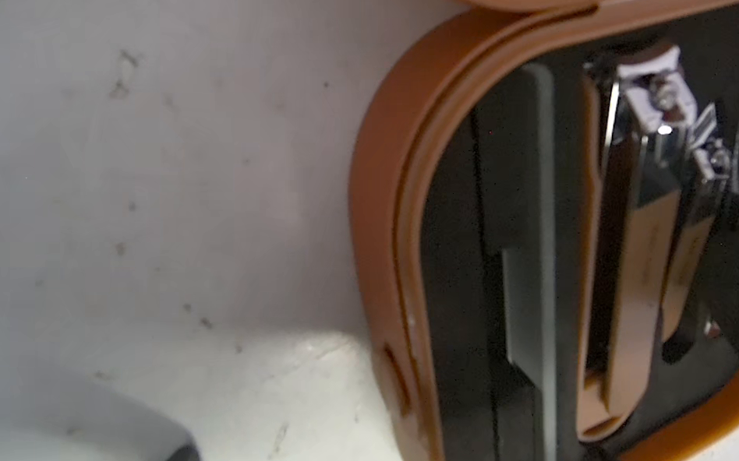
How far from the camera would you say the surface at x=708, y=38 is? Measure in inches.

3.4 in from the camera.

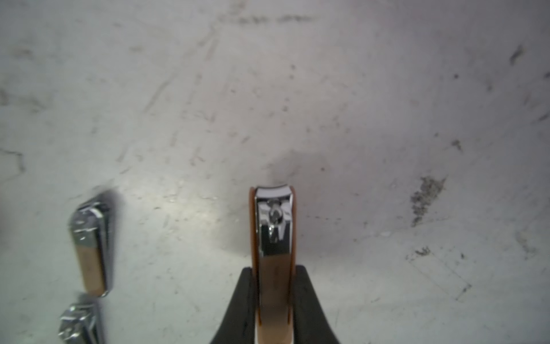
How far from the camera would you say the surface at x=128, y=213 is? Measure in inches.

4.0 in from the camera.

